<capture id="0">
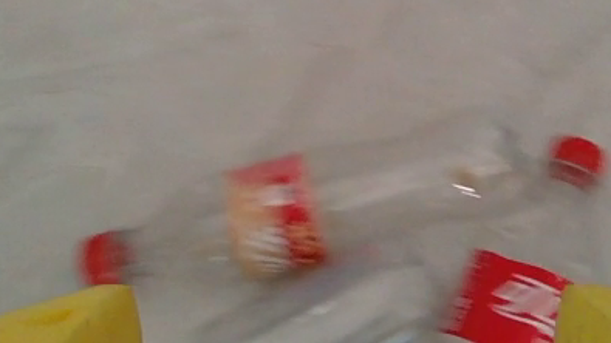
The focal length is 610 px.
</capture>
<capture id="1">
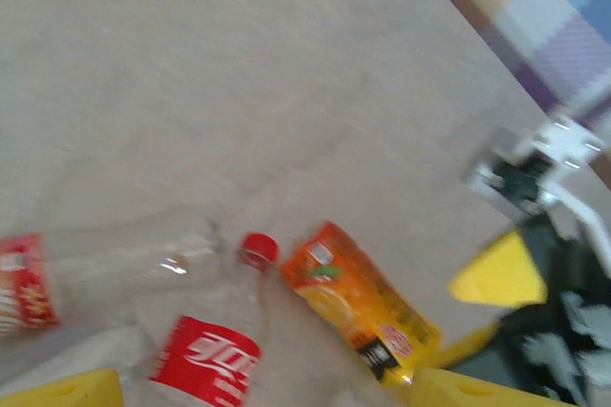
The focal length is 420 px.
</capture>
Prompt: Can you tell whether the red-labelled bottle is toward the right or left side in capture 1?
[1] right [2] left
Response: [2] left

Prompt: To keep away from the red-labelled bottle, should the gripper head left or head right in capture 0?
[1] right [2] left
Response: [2] left

